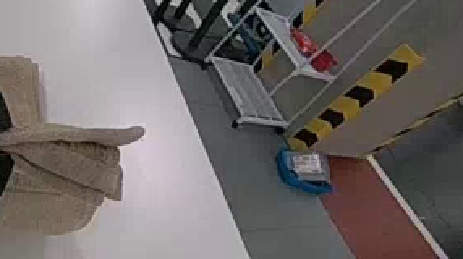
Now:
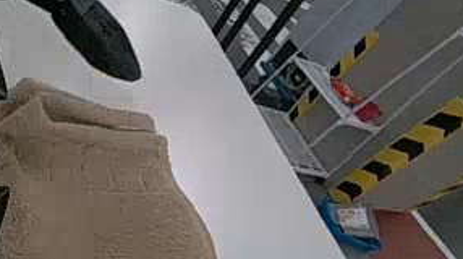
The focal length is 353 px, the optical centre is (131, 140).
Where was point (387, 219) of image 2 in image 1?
[343, 164]
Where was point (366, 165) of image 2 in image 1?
[322, 114]
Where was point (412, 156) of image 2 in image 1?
[362, 103]
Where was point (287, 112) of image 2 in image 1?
[252, 64]
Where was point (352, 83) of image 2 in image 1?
[310, 33]
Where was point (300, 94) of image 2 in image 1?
[264, 46]
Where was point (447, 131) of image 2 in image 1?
[394, 78]
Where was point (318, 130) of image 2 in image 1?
[280, 81]
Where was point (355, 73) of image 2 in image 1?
[315, 23]
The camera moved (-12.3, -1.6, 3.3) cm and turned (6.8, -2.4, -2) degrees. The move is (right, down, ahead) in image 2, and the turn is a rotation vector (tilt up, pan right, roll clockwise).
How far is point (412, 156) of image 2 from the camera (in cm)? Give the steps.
Match in image 1: (362, 103)
Lens distortion: small
Corrected for the turn = (362, 103) rotated by (-6.8, 2.4, 2) degrees = (383, 153)
Disparity in x = 383 - 412 = -29 px
Pixels from centre = 383 - 131 = 252 px
Depth = (focal length * move right - pixels from centre * move ahead) / disparity = (353 * (-12.3) - 252 * 3.3) / (-29) = (-4341.9 - 831.6) / (-29) = -5173.5 / (-29) = 178.4 cm
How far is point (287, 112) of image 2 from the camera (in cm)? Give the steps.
Match in image 1: (252, 64)
Lens distortion: small
Corrected for the turn = (252, 64) rotated by (-6.8, 2.4, 2) degrees = (268, 111)
Disparity in x = 268 - 287 = -19 px
Pixels from centre = 268 - 131 = 137 px
Depth = (focal length * move right - pixels from centre * move ahead) / disparity = (353 * (-12.3) - 137 * 3.3) / (-19) = (-4341.9 - 452.1) / (-19) = -4794 / (-19) = 252.3 cm
